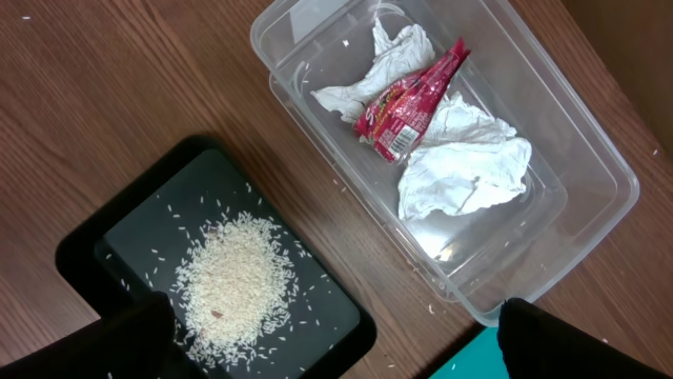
Query: What's the approach distance from the fingertips to the red snack wrapper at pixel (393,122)? In centimeters, please. Digits only.
Result: 27.0
Query: The black tray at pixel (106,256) — how far ahead of the fingertips along the approach axis? In centimeters, please. Digits only.
Result: 20.8
Query: How far should you strafe to line up with the black tray? In centimeters, please. Digits only. Use signs: + is left.
Result: +23.5
Query: Give me the side offset to the red snack wrapper, measured from the fingertips. In centimeters, please. Digits only. Count left as positive.
Result: -5.6
